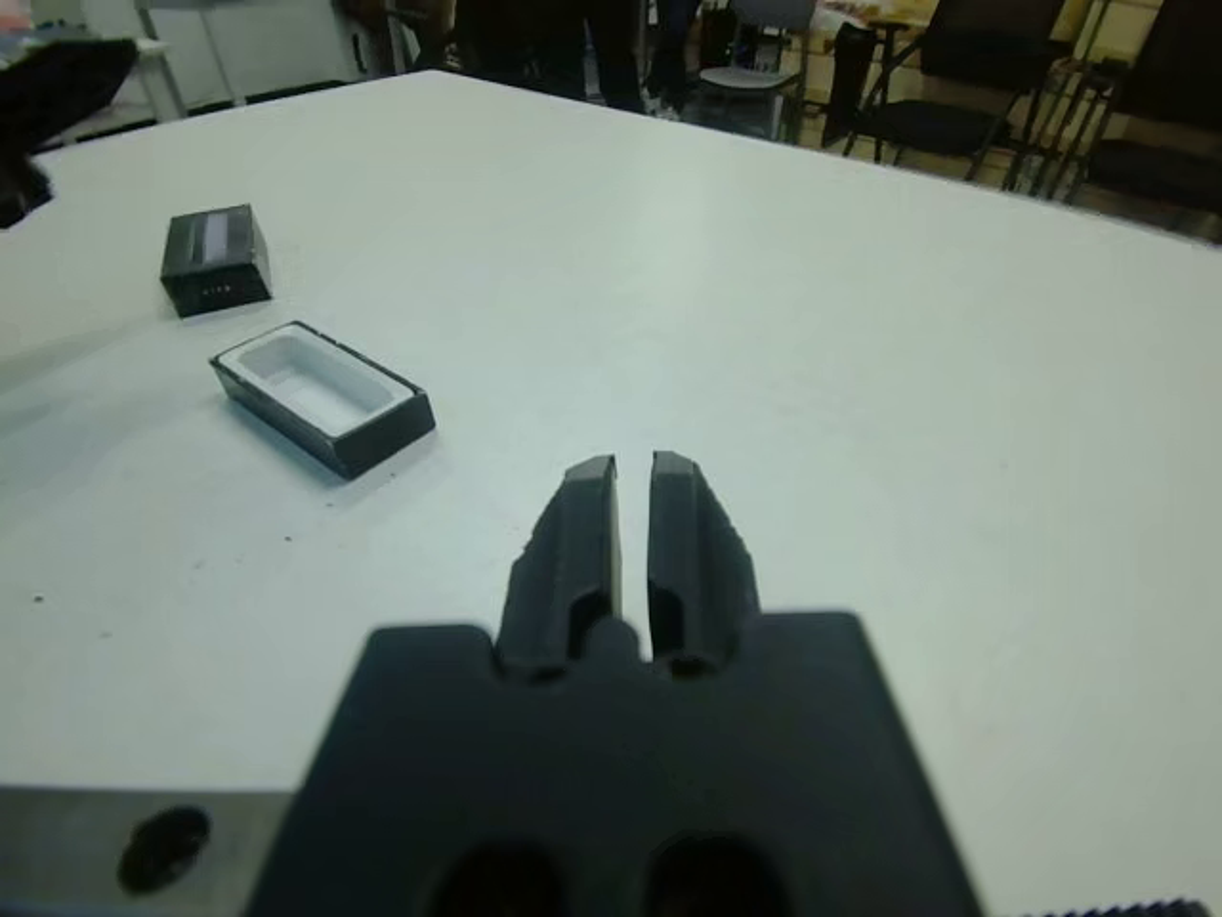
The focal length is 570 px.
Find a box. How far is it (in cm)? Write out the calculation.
Pixel: (340, 405)
Edges: (291, 438), (353, 350)
Apparent size = √((353 − 291)² + (438 − 350)²) = 108 px
Physical size ≈ 5.3 cm
Distance = focal length × physical size / apparent size = 570 × 5.3 / 108 = 28.0 cm
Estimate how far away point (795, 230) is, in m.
0.453
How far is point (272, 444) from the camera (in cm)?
26.6
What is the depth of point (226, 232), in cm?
37.6
